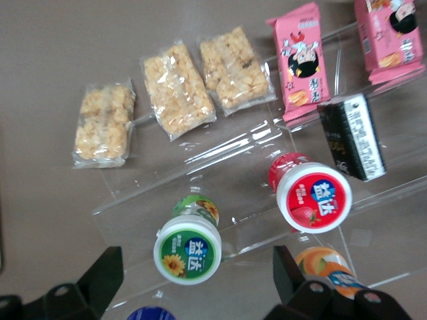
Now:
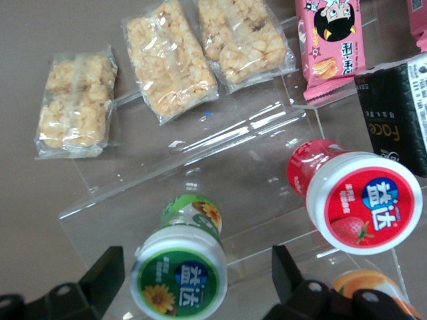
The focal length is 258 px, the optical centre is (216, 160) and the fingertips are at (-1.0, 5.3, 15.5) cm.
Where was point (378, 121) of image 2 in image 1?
[332, 139]
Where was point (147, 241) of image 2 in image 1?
[165, 225]
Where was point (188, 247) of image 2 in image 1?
[193, 228]
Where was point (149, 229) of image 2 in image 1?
[163, 222]
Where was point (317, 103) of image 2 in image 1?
[293, 123]
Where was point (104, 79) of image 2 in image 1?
[126, 105]
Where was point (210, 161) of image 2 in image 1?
[210, 170]
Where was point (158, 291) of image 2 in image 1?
[173, 259]
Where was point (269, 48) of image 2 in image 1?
[254, 82]
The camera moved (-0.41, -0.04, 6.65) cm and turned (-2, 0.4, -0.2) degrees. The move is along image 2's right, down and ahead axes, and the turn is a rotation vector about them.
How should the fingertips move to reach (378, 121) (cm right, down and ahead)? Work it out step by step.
In image 1: (332, 139)
Lens distortion: small
Without the rotation = (332, 139) rotated by (2, -0.4, 0.2) degrees = (330, 130)
Disparity in x = 330 - 378 = -48 px
Pixels from centre = 330 - 216 = 114 px
Depth = (focal length * move right - pixels from centre * move ahead) / disparity = (258 * (-0.41) - 114 * 6.65) / (-48) = (-105.78 - 758.1) / (-48) = -863.88 / (-48) = 18.0 cm
Right of the camera ~ 11.5 cm
Down from the camera ~ -2.8 cm
From the fingertips = (right, down, depth) - fingertips = (11.5, -2.8, 18.0) - (-1.0, 5.3, 15.5) = (12.5, -8.1, 2.5) cm
Is that point where the fingertips would close? no
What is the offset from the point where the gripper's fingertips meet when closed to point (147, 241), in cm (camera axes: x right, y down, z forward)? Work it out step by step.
In image 1: (165, 225)
Lens distortion: small
Without the rotation = (165, 225) rotated by (2, -0.4, 0.2) degrees = (163, 215)
Disparity in y = 215 - 241 = -26 px
Pixels from centre = 215 - 160 = 55 px
Depth = (focal length * move down - pixels from centre * move ahead) / disparity = (258 * (-0.04) - 55 * 6.65) / (-26) = (-10.32 - 365.75) / (-26) = -376.07 / (-26) = 14.5 cm
Right of the camera = (x - centre x) * depth / focal length = (147 - 216) * 14.5 / 258 = -3.9 cm
Down from the camera = (y - centre y) * depth / focal length = (241 - 160) * 14.5 / 258 = 4.6 cm
From the fingertips = (right, down, depth) - fingertips = (-3.9, 4.6, 14.5) - (-1.0, 5.3, 15.5) = (-2.9, -0.7, -1.0) cm
Is that point where the fingertips would close? maybe
